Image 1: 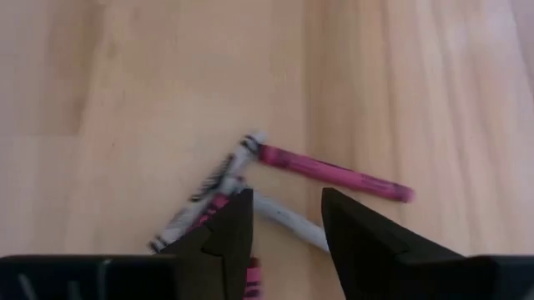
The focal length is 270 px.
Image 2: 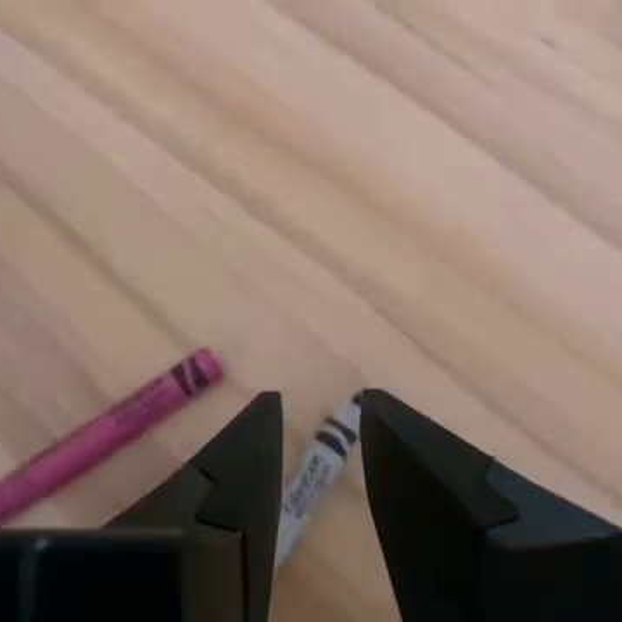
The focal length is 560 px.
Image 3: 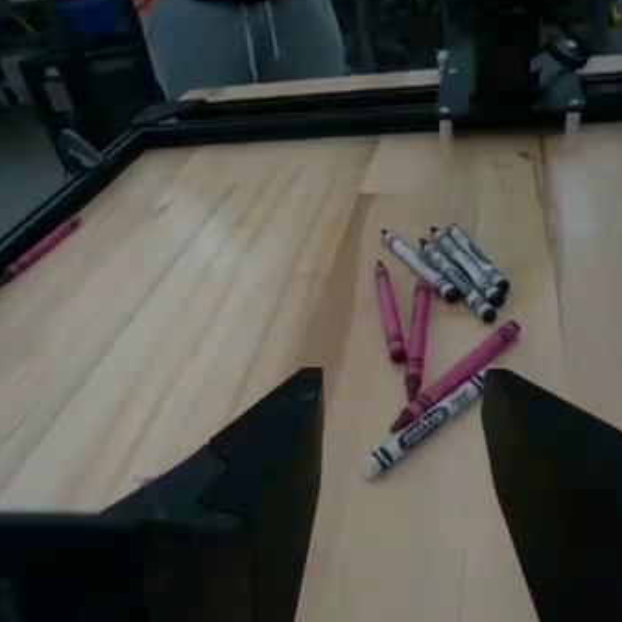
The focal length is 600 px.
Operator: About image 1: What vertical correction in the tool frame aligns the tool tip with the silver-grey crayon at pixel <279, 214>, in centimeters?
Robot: down 1.9 centimeters
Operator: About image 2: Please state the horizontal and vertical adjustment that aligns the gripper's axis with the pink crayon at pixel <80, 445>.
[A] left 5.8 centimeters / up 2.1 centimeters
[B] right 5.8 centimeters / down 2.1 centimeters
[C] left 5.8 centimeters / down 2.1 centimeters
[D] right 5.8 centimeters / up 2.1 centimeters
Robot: [C]
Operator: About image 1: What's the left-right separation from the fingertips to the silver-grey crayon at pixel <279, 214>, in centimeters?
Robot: left 0.4 centimeters
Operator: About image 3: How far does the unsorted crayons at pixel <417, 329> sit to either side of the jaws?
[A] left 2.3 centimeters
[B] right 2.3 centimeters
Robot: [B]
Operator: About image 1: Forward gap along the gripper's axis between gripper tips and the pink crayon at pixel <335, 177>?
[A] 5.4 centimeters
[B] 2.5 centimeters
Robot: [B]
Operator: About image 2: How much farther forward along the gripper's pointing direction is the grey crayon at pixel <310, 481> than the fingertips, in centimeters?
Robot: 1.3 centimeters
